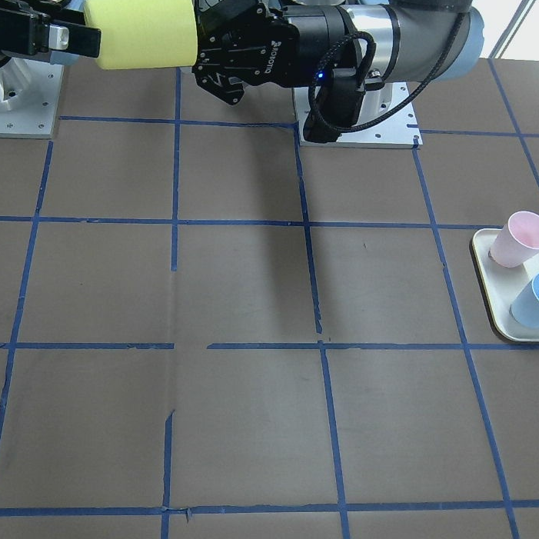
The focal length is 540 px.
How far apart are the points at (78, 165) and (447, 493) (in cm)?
83.0
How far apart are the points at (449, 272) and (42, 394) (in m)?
0.71
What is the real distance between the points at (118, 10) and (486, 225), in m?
0.81
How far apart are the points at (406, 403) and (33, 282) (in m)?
0.63
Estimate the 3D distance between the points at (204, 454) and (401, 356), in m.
0.35
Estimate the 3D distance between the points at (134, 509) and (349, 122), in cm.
57.0
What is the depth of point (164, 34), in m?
0.44
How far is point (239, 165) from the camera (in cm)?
104.0
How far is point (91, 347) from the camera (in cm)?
84.4
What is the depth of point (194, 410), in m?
0.80
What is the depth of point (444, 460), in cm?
78.2
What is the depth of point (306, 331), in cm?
87.3
